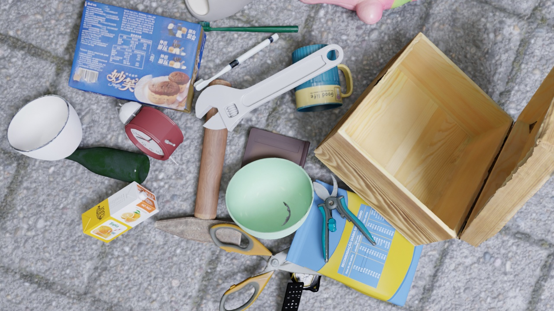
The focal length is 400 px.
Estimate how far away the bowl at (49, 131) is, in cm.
69.6
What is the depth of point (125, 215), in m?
0.69
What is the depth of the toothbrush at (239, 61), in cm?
72.7
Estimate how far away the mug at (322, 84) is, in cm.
72.1
